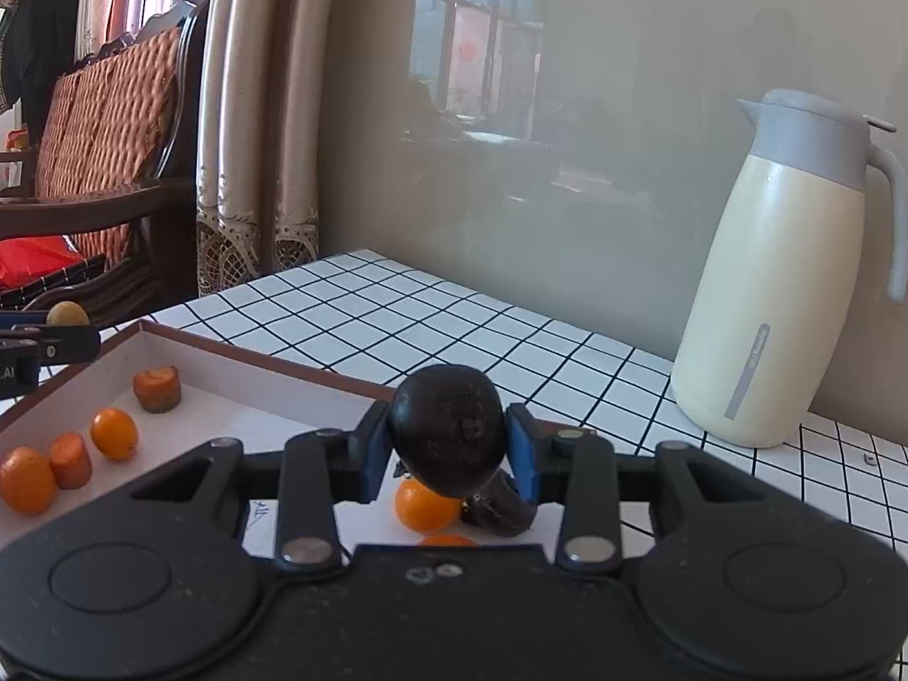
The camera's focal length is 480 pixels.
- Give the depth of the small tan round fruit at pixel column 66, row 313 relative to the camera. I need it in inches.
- 7.3 inches
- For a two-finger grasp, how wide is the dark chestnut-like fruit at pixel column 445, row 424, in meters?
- 0.032 meters
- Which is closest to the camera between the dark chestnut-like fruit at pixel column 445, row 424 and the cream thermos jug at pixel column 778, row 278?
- the dark chestnut-like fruit
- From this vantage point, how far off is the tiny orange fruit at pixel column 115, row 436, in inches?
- 9.1 inches
